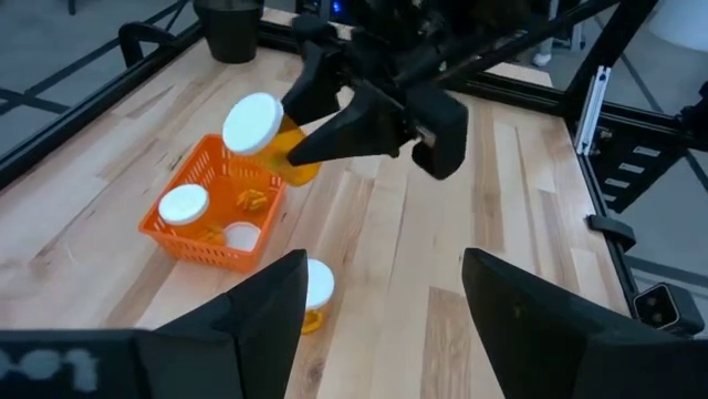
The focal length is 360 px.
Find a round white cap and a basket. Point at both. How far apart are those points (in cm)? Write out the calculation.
Round white cap: at (321, 277), depth ≈ 30.4 cm
Basket: at (205, 167), depth ≈ 41.7 cm
Difference in the image plane ≈ 18.0 cm
Depth difference = 41.7 - 30.4 = 11.3 cm
Straight-line distance = sqrt(difference in the image plane^2 + depth difference^2) = sqrt(18.0^2 + 11.3^2) = 21.3 cm
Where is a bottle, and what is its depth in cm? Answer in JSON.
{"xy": [261, 133], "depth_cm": 22.6}
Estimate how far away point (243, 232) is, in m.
0.393
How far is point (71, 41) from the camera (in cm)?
213.5
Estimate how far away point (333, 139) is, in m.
0.246
